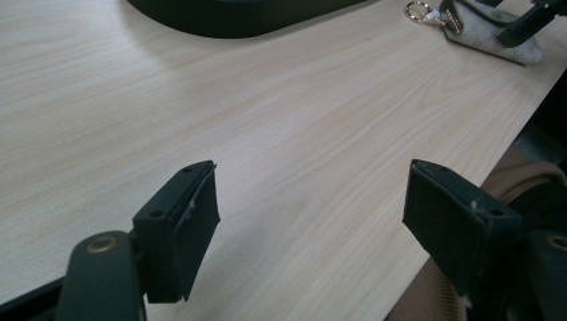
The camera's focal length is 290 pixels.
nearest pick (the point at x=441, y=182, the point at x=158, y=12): The point at x=441, y=182.
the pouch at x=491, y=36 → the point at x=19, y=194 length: 39.9 cm.
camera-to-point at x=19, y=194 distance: 13.1 cm.
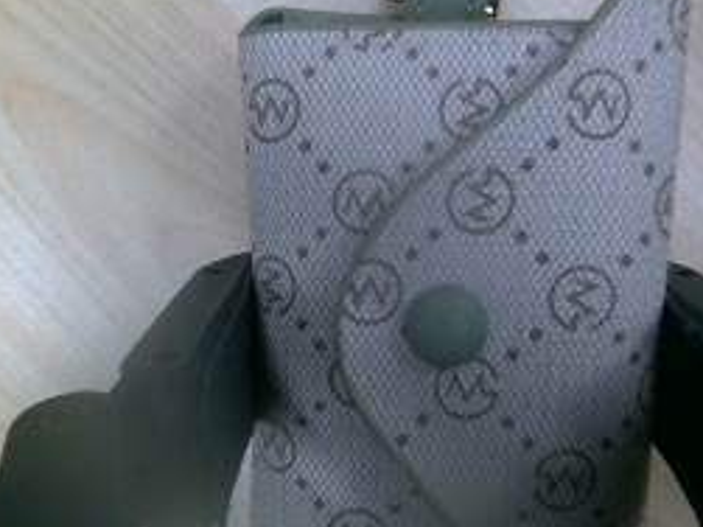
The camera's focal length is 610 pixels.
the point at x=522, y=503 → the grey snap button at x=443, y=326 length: 2.5 cm.
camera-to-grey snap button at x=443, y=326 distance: 6.8 cm.
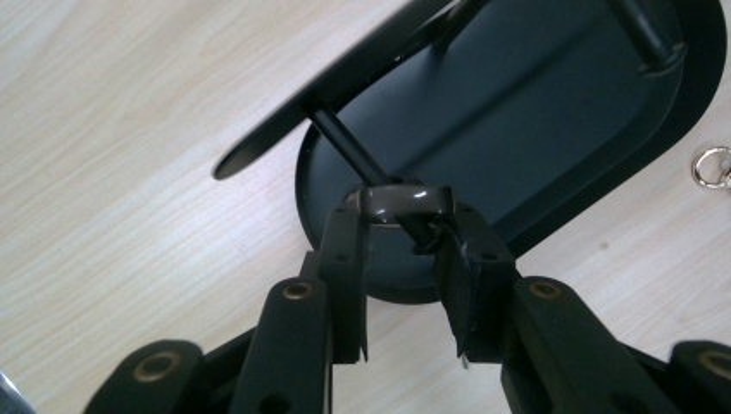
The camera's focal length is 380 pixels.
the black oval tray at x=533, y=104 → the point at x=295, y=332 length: 25.3 cm.
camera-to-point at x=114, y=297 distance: 26.2 cm.
